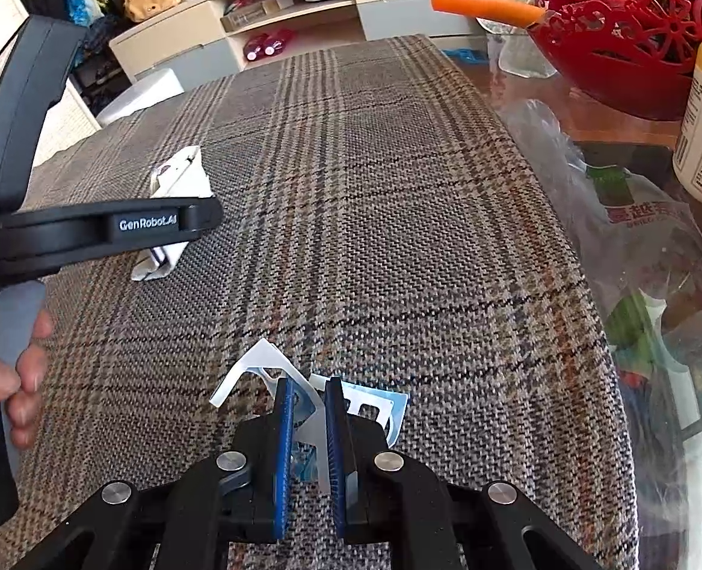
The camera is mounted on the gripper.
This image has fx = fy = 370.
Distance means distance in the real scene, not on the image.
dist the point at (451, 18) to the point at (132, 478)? 149.1 centimetres
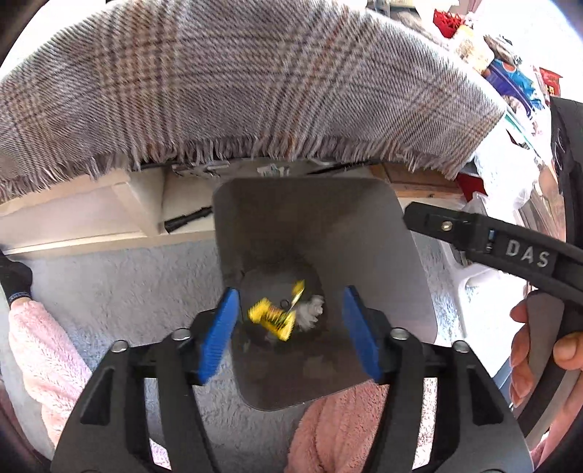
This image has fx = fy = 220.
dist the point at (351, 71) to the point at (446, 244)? 58.8 centimetres
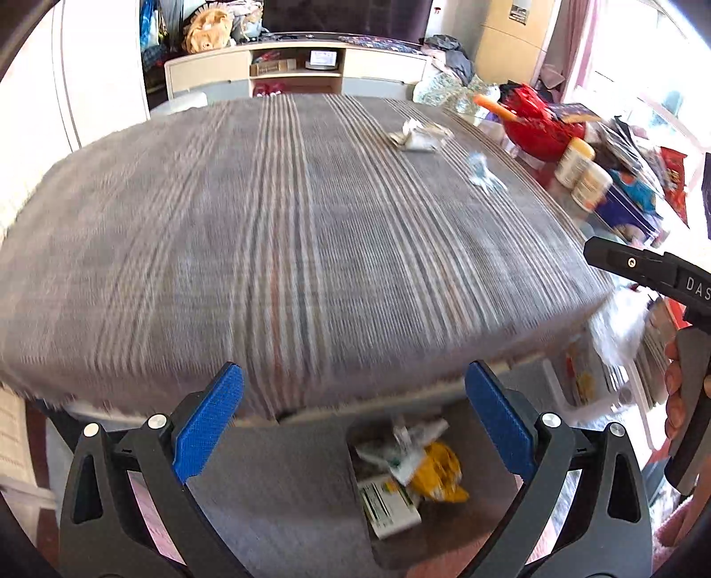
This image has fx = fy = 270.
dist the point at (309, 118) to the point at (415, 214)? 26.0 centimetres
